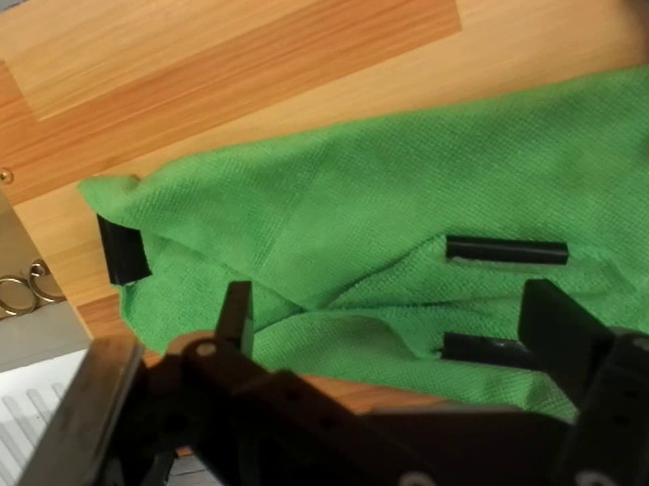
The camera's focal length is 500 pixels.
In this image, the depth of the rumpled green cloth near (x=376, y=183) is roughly 214 mm.
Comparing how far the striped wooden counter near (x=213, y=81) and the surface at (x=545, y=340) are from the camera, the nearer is the surface at (x=545, y=340).
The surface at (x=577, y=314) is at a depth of 134 mm.
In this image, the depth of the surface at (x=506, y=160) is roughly 202 mm.
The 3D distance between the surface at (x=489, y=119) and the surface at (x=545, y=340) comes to 94 mm.
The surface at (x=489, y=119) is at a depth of 199 mm.
